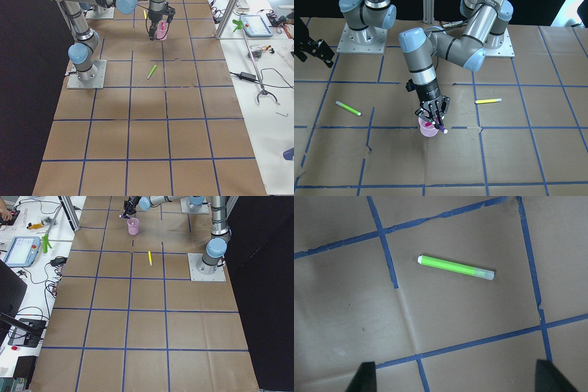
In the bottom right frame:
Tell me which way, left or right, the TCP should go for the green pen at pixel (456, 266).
Right
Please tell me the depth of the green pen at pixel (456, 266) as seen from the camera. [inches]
Roughly 17.5 in
